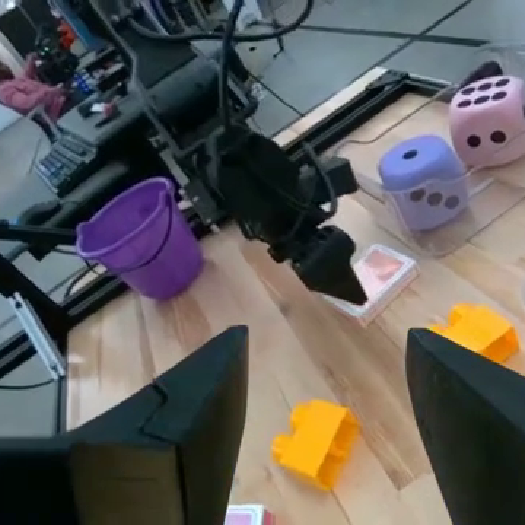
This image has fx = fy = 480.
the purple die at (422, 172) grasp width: 0.085 metres.
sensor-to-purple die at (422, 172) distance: 0.507 metres.
